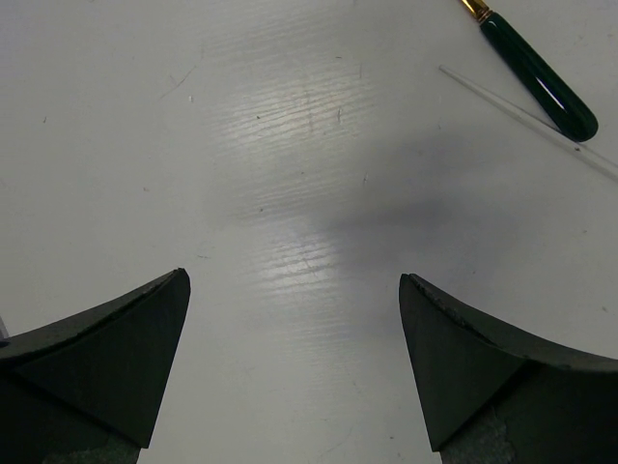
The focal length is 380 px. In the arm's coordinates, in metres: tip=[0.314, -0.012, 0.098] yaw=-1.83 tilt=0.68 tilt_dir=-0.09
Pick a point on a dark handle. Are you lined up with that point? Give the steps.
Dark handle: at (574, 118)
Spot straight below the gripper: (319, 232)
Error right in the image ~ 0.134 m
Error up in the image ~ 0.068 m
Image right, in the arm's axes = (cos(yaw), sin(yaw)) = (cos(-1.83), sin(-1.83)) = (-0.256, -0.967)
Image up, in the arm's axes = (-sin(yaw), cos(yaw)) = (0.967, -0.256)
Move = error right * image right + error up * image up = 0.134 * (-0.256, -0.967) + 0.068 * (0.967, -0.256) = (0.031, -0.147) m
New position = tip + move = (0.314, -0.012) + (0.031, -0.147) = (0.345, -0.159) m
Length of the move = sqrt(0.031**2 + (-0.147)**2) = 0.150 m
Lined up (within 0.02 m)? 0.150 >= 0.02, so no
